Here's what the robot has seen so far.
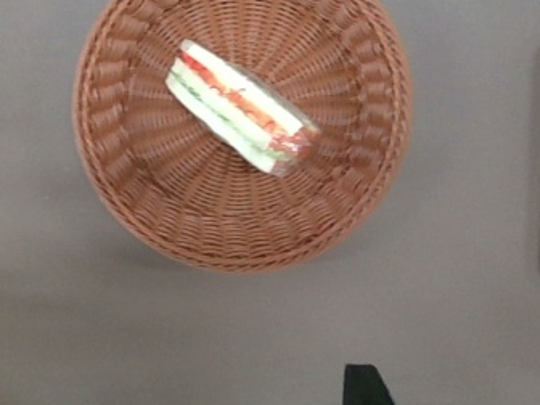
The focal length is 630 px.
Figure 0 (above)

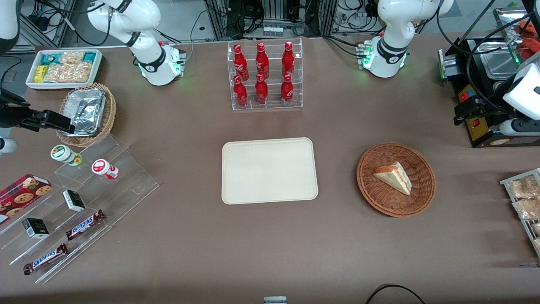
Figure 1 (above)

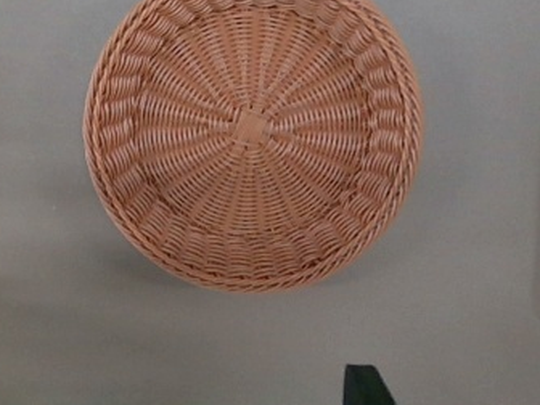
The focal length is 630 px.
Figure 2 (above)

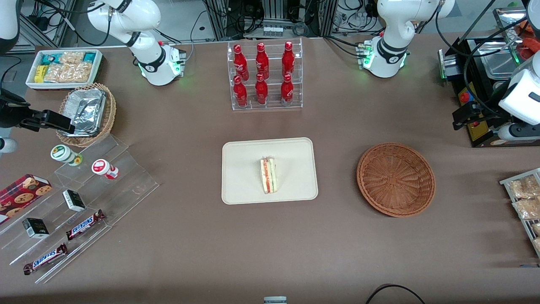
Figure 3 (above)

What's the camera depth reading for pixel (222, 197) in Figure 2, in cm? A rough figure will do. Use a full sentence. From the look of it, pixel (222, 197) in Figure 2 is 60 cm from the camera.
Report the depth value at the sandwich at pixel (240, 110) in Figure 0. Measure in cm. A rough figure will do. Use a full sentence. The sandwich at pixel (240, 110) in Figure 0 sits 49 cm from the camera.
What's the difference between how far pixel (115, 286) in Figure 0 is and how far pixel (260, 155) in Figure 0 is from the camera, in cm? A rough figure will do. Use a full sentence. The range offset of pixel (115, 286) in Figure 0 beyond pixel (260, 155) in Figure 0 is 15 cm.
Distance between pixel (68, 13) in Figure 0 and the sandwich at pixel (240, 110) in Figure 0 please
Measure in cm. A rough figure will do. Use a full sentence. The direct distance between pixel (68, 13) in Figure 0 and the sandwich at pixel (240, 110) in Figure 0 works out to 20 cm.
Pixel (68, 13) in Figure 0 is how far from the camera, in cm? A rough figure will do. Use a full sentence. The estimated depth of pixel (68, 13) in Figure 0 from the camera is 56 cm.
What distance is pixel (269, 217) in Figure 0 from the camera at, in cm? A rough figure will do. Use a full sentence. The distance from the camera to pixel (269, 217) in Figure 0 is 61 cm.
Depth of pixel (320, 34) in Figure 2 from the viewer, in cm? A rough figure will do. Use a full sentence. Pixel (320, 34) in Figure 2 is at a depth of 56 cm.
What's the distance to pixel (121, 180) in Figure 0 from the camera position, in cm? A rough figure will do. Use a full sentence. From the lens, pixel (121, 180) in Figure 0 is about 56 cm away.
